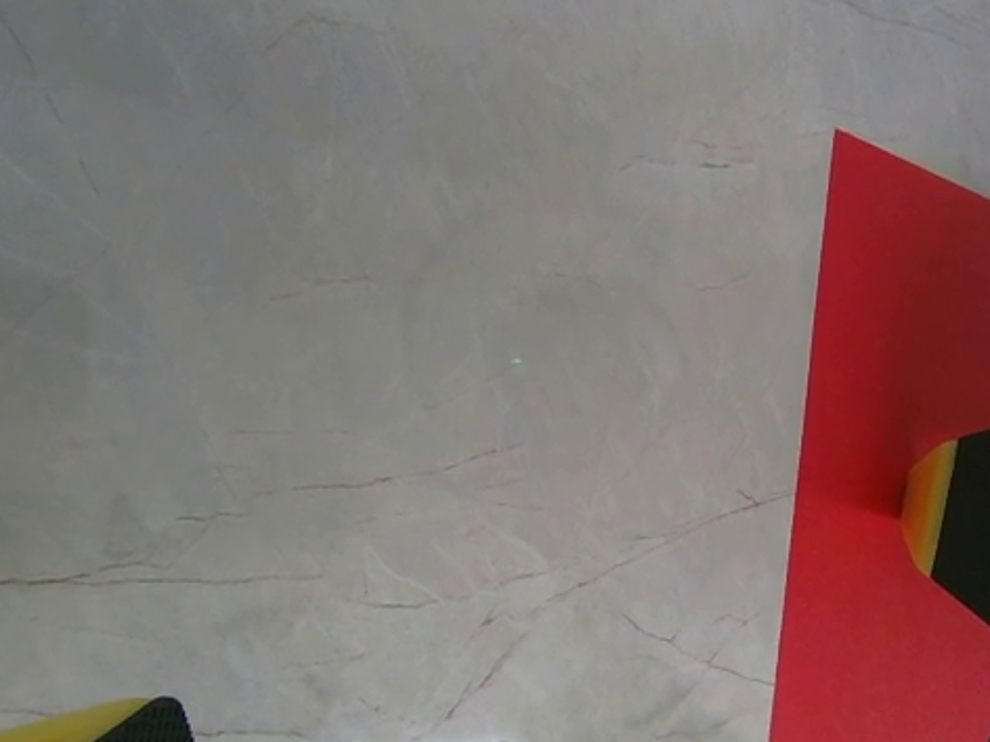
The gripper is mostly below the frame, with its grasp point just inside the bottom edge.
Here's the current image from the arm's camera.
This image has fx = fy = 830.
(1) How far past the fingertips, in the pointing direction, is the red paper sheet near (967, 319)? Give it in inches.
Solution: 6.8 in
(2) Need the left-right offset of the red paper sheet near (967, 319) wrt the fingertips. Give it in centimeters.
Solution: right by 11.8 cm
